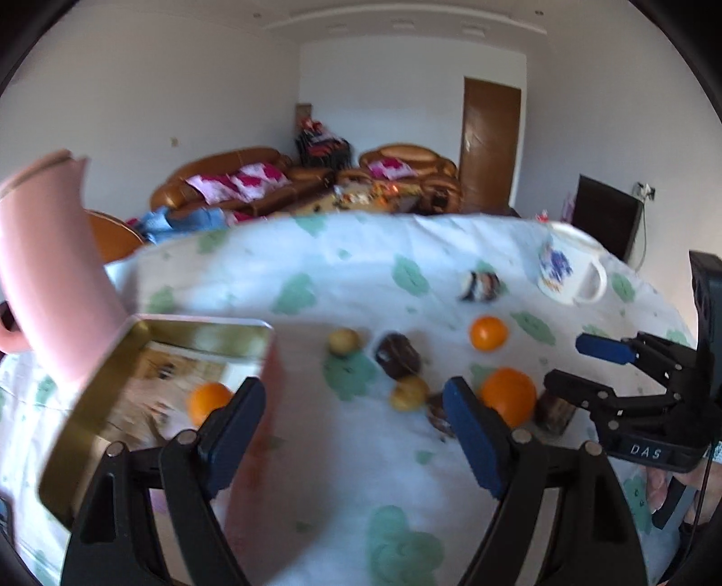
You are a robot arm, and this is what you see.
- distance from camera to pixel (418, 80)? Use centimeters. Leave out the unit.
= 291.0
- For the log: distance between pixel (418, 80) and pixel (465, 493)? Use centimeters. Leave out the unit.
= 451.5
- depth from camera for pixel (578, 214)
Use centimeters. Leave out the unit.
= 135.0
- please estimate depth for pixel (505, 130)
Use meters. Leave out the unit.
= 2.967
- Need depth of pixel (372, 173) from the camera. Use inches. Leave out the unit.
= 123.6
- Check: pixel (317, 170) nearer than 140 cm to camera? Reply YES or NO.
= NO.
